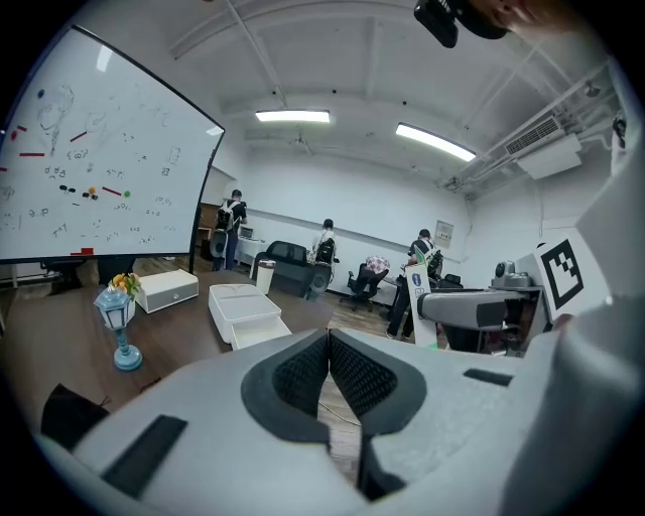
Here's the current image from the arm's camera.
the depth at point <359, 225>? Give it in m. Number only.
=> 3.06
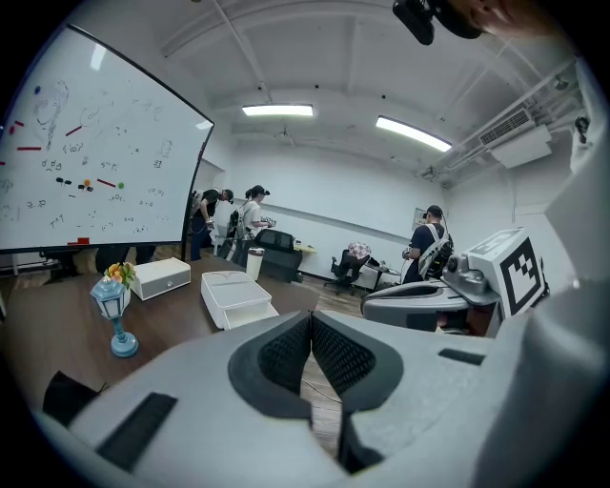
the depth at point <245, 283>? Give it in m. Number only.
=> 0.55
